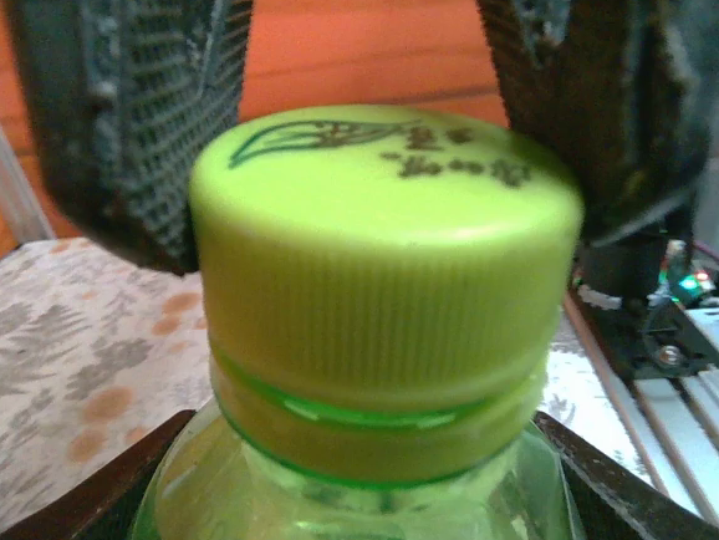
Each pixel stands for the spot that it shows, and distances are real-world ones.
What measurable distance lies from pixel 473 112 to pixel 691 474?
49.8 cm

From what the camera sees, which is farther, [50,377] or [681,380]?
[50,377]

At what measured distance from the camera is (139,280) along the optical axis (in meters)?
0.57

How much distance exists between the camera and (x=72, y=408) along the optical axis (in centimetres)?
39.4

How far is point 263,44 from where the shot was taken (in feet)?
2.01

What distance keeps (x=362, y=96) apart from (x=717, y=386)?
500 mm

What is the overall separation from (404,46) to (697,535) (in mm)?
637

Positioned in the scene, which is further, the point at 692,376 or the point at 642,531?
the point at 692,376

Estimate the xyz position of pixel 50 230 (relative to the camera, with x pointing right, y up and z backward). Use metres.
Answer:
(-0.503, 0.064, -0.775)

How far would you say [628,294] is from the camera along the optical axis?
390mm

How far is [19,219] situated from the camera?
29.46 inches

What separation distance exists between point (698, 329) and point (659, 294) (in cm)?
4.0

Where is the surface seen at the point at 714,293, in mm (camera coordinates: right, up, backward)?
(298, -19, -408)

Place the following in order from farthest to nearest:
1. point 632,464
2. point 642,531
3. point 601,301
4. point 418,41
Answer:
1. point 418,41
2. point 601,301
3. point 632,464
4. point 642,531

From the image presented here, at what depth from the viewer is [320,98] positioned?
645 millimetres

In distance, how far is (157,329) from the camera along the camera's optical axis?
48.0 centimetres

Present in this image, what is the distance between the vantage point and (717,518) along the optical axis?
25.6cm

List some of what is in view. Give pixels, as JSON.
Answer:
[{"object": "green bottle", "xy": [351, 519]}]
